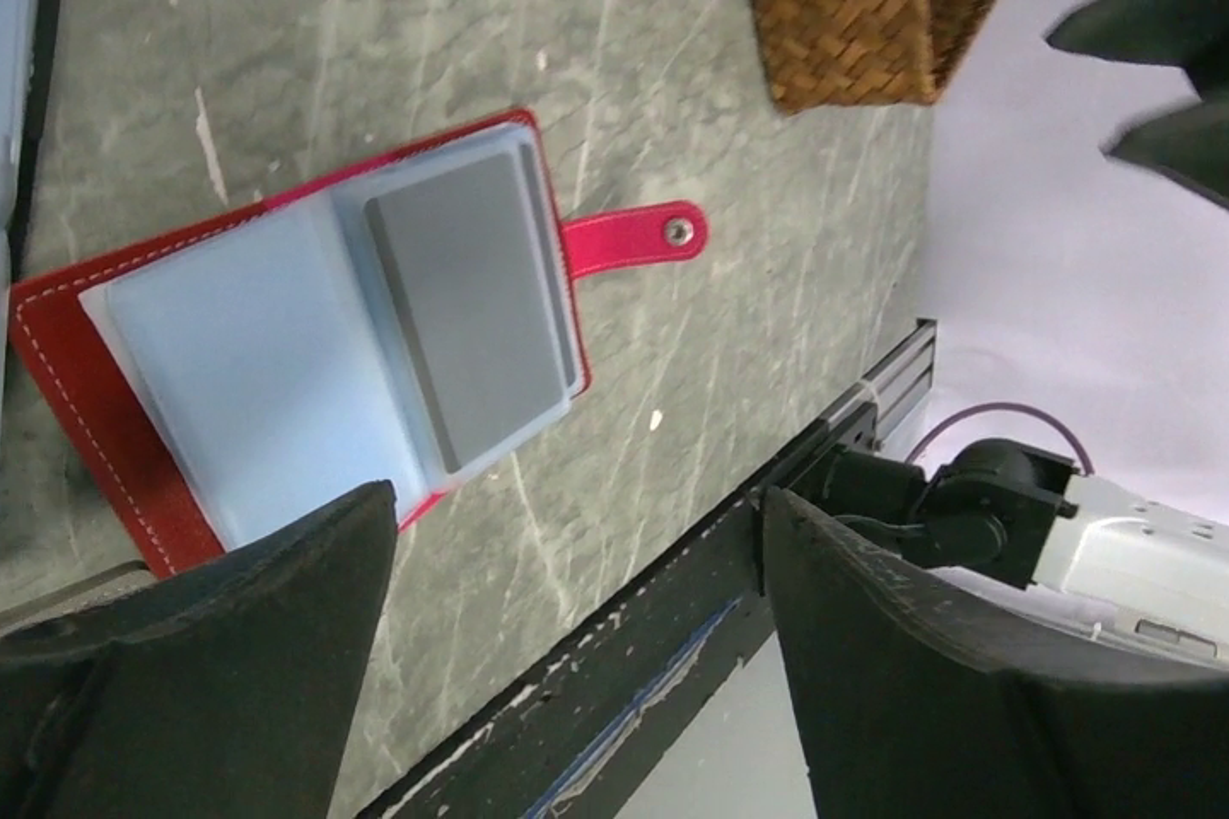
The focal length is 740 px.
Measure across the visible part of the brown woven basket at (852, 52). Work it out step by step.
Physical span: about 10.1 cm
Opposite edges: (762, 56), (963, 56)
Span in pixels = 963 - 762 = 201 px
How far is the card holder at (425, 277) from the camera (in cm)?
22.0
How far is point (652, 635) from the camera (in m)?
0.377
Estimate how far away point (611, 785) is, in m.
0.362
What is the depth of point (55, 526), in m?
0.156
